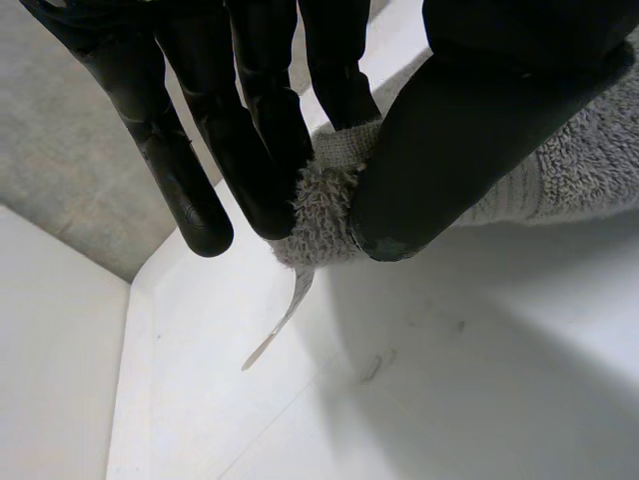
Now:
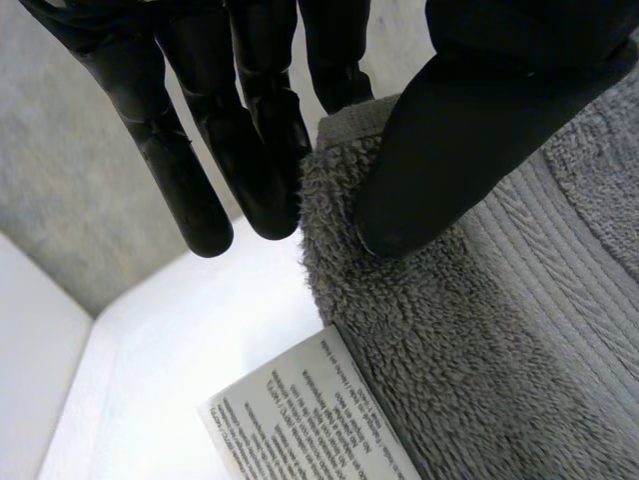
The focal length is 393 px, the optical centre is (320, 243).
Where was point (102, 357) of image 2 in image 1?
[143, 307]
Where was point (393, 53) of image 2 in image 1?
out of view
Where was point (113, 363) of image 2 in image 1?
[152, 308]
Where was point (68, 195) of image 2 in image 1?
[77, 178]
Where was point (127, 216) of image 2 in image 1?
[133, 186]
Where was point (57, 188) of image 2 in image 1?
[66, 174]
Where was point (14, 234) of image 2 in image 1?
[42, 223]
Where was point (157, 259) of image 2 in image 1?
[170, 220]
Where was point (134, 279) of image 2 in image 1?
[155, 242]
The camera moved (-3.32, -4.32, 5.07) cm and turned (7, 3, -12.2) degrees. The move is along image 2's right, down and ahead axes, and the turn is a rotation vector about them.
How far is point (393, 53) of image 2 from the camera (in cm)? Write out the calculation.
In image 1: out of view, so can't triangulate
Depth ≈ 67.1 cm
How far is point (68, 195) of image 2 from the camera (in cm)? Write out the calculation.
In image 1: (77, 178)
Lens distortion: small
Corrected for the turn = (77, 178) rotated by (-7, -3, 12.2) degrees = (68, 172)
Shift in y = 172 − 195 = -23 px
Pixels from centre = 172 − 243 = -71 px
Depth = (focal length × move down − pixels from centre × move ahead) / shift = (393 × (-4.32) − (-71) × 5.07) / (-23) = (-1697.76 − (-359.97)) / (-23) = -1337.79 / (-23) = 58.2 cm
